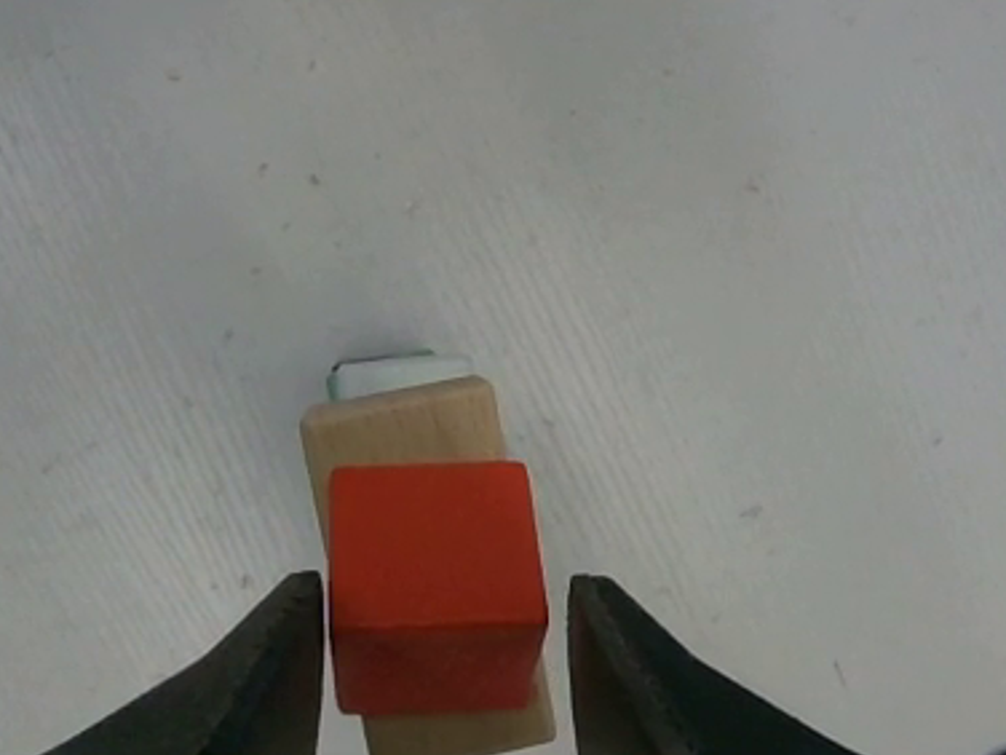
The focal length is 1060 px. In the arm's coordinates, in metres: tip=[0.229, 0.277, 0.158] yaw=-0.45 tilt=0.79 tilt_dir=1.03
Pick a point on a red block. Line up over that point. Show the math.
Red block: at (437, 544)
Spot straight below the gripper: (453, 574)
Error right in the picture ≈ -0.003 m
Error up in the picture ≈ 0.006 m
Picture right, in the arm's axes = (cos(yaw), sin(yaw)) = (cos(-0.45), sin(-0.45)) = (0.900, -0.435)
Picture up, in the arm's axes = (-sin(yaw), cos(yaw)) = (0.435, 0.900)
Move = error right * picture right + error up * picture up = -0.003 * (0.900, -0.435) + 0.006 * (0.435, 0.900) = (0.000, 0.007) m
New position = tip + move = (0.229, 0.277) + (0.000, 0.007) = (0.229, 0.284) m
Distance to move = sqrt(0.000^2 + 0.007^2) = 0.007 m
Lined up already (within 0.02 m)? 0.007 < 0.02, so yes
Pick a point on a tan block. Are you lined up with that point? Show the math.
Tan block: at (397, 429)
Spot straight below the gripper: (453, 574)
Error right in the picture ≈ -0.007 m
Error up in the picture ≈ 0.020 m
Picture right, in the arm's axes = (cos(yaw), sin(yaw)) = (cos(-0.45), sin(-0.45)) = (0.900, -0.435)
Picture up, in the arm's axes = (-sin(yaw), cos(yaw)) = (0.435, 0.900)
Move = error right * picture right + error up * picture up = -0.007 * (0.900, -0.435) + 0.020 * (0.435, 0.900) = (0.002, 0.021) m
New position = tip + move = (0.229, 0.277) + (0.002, 0.021) = (0.231, 0.298) m
Distance to move = sqrt(0.002^2 + 0.021^2) = 0.021 m
Lined up (within 0.02 m)? 0.021 >= 0.02, so no
